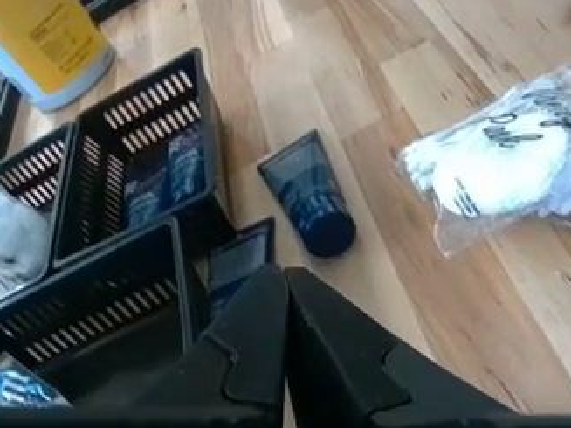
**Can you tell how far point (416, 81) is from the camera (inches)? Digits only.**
14

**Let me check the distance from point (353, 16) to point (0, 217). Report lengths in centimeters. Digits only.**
30

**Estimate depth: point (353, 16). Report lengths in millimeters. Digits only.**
438

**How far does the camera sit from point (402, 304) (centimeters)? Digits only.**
27

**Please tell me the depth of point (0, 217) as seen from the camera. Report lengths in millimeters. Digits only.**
395

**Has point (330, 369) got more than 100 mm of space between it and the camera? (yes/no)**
No.

